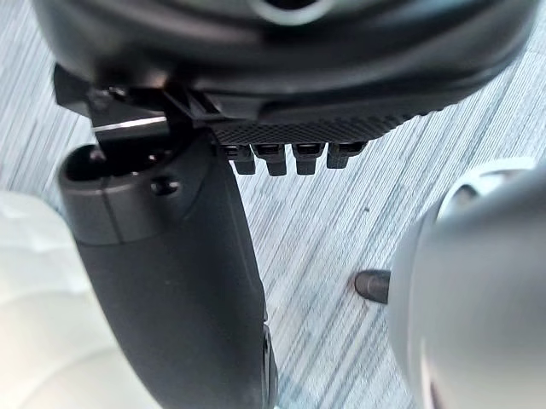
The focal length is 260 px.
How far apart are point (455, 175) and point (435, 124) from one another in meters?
0.106

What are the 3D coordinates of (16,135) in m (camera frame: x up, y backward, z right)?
(0.229, -0.786, -0.827)

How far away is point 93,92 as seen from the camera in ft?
0.163

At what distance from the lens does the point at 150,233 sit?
0.048 meters

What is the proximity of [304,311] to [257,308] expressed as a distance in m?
0.525

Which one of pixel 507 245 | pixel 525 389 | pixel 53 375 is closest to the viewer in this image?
pixel 525 389

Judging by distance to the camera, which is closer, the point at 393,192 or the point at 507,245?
the point at 507,245

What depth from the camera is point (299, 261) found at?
0.572 metres

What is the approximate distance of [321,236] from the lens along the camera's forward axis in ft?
1.831

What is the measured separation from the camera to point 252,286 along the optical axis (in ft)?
0.248

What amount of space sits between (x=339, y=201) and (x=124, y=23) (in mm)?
534

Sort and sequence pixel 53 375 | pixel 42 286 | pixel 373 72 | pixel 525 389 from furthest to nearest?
pixel 42 286, pixel 53 375, pixel 525 389, pixel 373 72

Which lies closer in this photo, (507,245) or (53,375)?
(507,245)

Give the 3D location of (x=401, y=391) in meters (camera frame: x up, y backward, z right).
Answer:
(-0.349, -0.485, 0.233)

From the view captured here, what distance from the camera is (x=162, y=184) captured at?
0.049 meters

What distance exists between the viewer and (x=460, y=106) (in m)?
0.489

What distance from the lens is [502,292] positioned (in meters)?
0.105

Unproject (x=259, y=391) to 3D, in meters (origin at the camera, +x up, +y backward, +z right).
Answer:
(-0.054, -0.076, -0.006)

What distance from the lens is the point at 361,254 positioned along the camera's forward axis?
1.735ft

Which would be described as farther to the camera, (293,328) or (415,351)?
(293,328)

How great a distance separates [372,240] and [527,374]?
0.448 m

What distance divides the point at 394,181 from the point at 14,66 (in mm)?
1171
